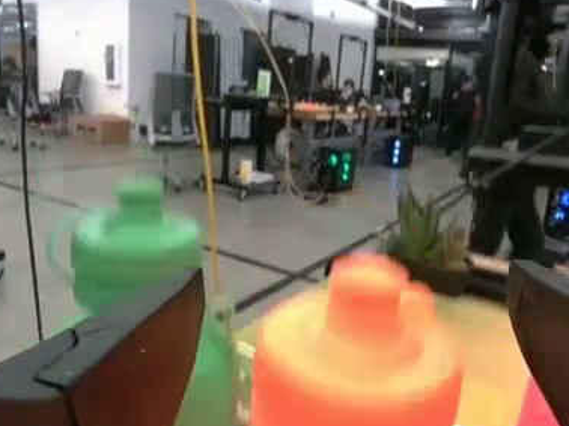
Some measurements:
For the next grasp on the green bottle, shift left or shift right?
left

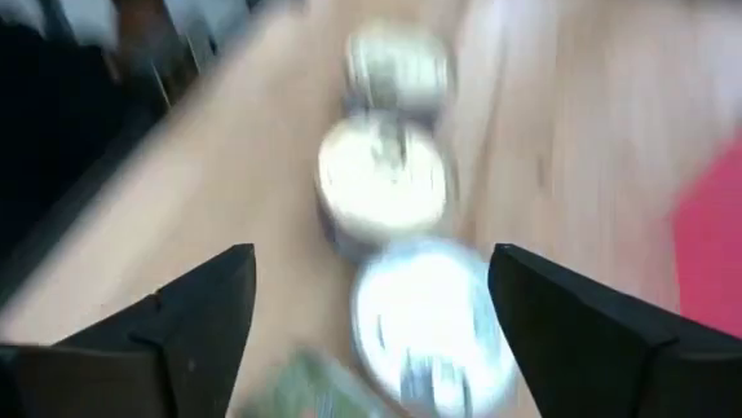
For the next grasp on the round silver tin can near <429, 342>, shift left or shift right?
right

